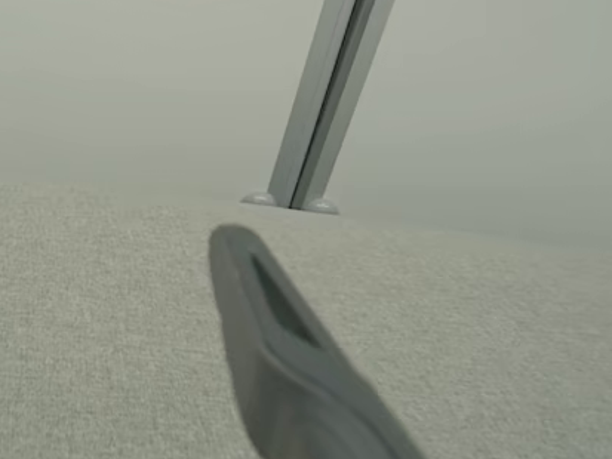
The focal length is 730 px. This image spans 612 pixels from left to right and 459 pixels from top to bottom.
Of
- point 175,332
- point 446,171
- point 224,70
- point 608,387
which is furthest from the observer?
point 446,171

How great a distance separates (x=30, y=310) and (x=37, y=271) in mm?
35

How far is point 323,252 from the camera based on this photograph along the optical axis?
0.443 meters

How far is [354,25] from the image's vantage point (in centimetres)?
76.1

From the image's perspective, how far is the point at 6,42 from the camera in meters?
0.656

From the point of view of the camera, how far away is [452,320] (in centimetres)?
40.9

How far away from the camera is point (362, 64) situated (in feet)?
2.530

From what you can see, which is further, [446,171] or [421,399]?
[446,171]

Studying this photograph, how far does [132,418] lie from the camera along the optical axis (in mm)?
271

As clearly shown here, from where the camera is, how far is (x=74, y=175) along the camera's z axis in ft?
2.426

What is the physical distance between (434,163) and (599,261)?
0.308m

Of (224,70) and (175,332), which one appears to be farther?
(224,70)

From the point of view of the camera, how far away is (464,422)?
1.086 ft

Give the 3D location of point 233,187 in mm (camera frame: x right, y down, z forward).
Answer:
(-77, -46, 794)

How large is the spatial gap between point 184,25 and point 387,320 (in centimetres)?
42.0

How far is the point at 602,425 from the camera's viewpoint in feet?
1.182

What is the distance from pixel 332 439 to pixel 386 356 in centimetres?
28.5

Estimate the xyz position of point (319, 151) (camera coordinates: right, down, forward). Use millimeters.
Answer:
(13, -85, 812)

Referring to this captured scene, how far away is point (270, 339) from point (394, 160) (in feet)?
2.504

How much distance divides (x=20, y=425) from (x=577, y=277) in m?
0.374

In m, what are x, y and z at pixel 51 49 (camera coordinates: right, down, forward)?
(-0.243, -0.178, 0.671)

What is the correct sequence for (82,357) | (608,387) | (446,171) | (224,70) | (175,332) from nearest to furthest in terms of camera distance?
(82,357)
(175,332)
(608,387)
(224,70)
(446,171)

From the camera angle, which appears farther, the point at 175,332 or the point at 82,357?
the point at 175,332
